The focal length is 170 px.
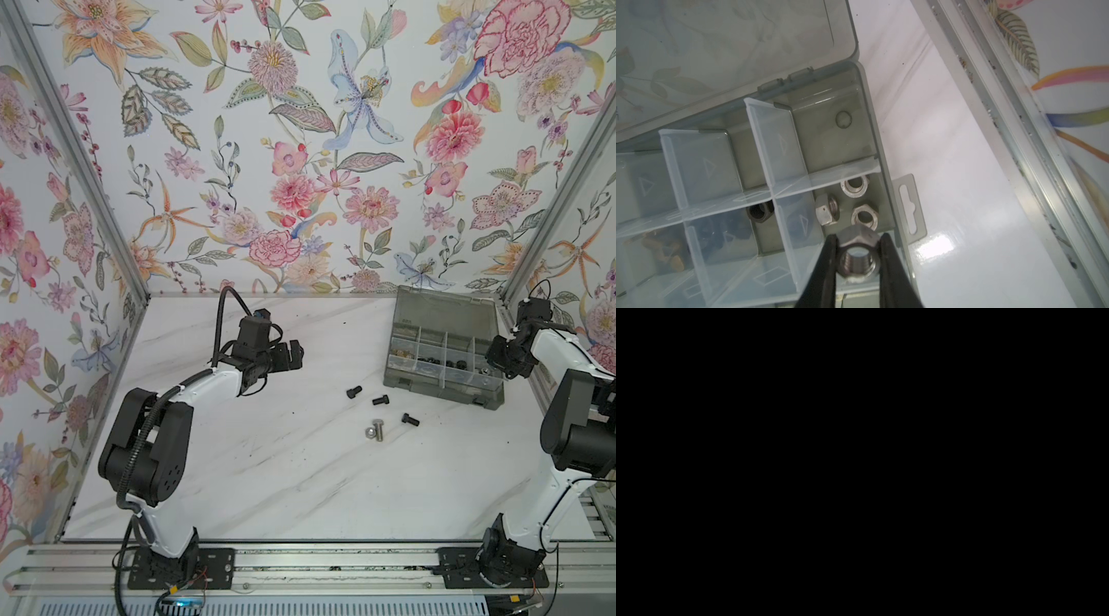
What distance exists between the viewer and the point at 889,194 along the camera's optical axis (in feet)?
0.368

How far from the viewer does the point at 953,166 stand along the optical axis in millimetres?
152

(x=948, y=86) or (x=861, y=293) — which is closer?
(x=861, y=293)

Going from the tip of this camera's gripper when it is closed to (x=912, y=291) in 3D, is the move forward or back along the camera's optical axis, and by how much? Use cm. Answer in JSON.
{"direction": "back", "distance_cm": 4.3}

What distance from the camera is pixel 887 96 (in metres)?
0.156

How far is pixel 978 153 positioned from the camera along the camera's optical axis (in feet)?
0.488

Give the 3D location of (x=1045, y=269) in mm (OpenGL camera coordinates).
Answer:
(161, -97, -147)

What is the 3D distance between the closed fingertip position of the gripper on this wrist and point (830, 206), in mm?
59

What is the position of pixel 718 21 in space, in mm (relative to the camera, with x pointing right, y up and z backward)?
(-142, 121, -176)

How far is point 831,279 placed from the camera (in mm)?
60

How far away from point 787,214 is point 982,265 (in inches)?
6.82

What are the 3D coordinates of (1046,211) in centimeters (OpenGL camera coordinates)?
(16.7, -5.2, -15.1)

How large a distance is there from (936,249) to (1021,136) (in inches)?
4.85

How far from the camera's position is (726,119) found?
0.494 ft

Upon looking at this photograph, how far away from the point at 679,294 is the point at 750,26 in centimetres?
24.0

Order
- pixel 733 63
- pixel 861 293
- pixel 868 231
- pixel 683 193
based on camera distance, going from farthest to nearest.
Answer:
pixel 733 63 > pixel 683 193 > pixel 868 231 > pixel 861 293

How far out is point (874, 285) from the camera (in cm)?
6.2

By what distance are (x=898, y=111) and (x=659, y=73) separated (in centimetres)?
25.8

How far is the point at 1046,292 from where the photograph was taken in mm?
148

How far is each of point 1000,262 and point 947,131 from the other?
4.64 inches

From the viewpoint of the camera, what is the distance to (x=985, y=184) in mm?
149

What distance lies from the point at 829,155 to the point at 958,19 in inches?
6.47

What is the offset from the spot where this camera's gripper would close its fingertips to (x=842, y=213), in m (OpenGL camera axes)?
(-0.014, -0.008, -0.071)

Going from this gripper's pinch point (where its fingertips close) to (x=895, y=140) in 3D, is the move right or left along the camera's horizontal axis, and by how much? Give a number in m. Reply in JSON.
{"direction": "right", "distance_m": 0.035}

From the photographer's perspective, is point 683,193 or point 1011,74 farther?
point 1011,74

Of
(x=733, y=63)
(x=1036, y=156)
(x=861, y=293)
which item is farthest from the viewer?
(x=733, y=63)

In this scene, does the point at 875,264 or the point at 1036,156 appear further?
the point at 1036,156
